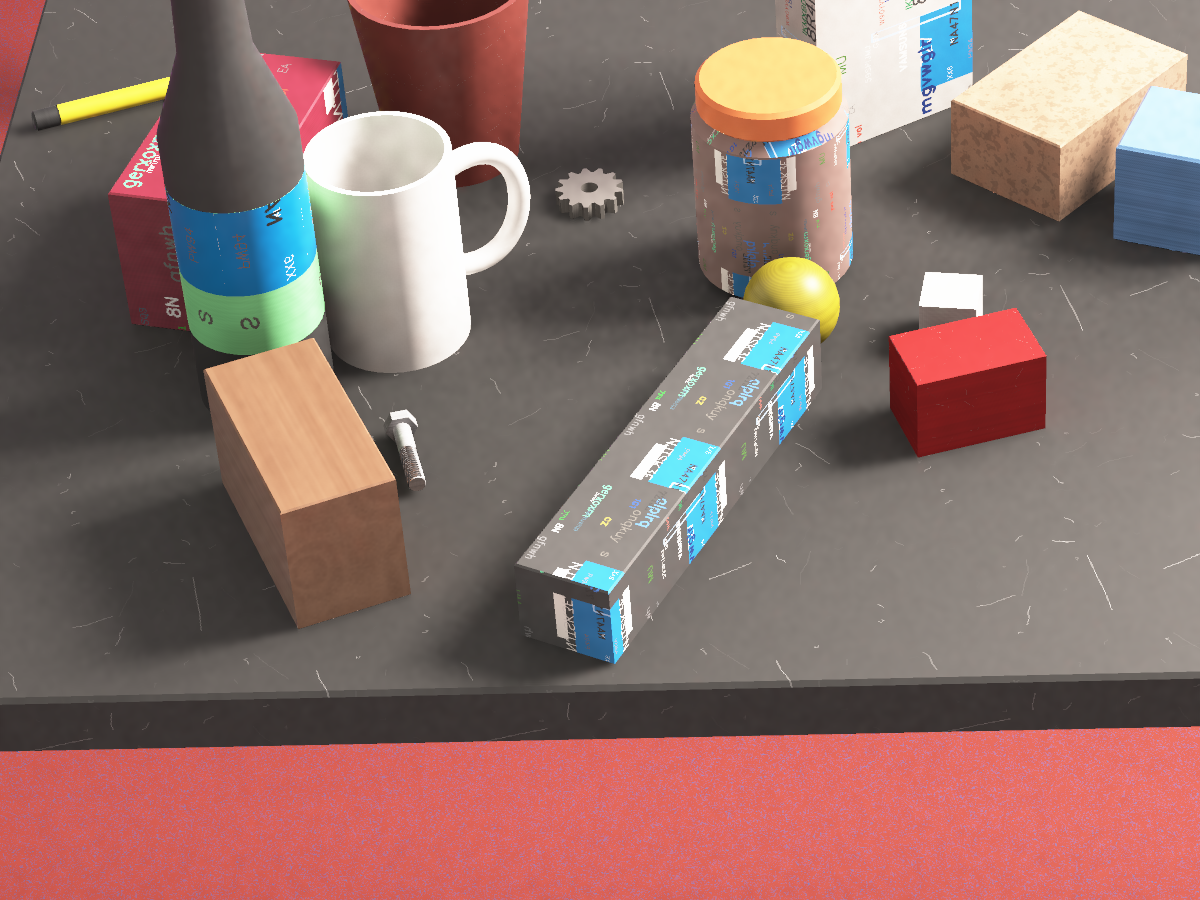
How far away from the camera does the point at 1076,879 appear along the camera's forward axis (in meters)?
2.52

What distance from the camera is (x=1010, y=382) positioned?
1536mm

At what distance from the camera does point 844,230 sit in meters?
1.63

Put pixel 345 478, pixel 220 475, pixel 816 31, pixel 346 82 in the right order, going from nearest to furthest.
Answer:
pixel 345 478, pixel 220 475, pixel 816 31, pixel 346 82

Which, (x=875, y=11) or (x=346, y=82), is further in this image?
(x=346, y=82)

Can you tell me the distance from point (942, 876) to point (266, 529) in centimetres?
113.5

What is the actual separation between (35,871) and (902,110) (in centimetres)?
111.6

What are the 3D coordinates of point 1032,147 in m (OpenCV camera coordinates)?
(0.198, -0.138, 1.659)

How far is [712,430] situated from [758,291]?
102 millimetres

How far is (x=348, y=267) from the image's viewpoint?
1586mm

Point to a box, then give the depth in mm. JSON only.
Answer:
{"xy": [668, 480], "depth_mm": 1486}

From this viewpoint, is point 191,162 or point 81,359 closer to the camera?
point 191,162

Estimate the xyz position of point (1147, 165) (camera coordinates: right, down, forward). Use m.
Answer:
(0.245, -0.127, 1.625)

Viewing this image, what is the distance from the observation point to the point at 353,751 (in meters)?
2.67

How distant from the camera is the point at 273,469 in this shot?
4.823ft

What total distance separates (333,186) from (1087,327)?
1.114 feet

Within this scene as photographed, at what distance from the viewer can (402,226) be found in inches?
61.79

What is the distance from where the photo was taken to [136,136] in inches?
70.04
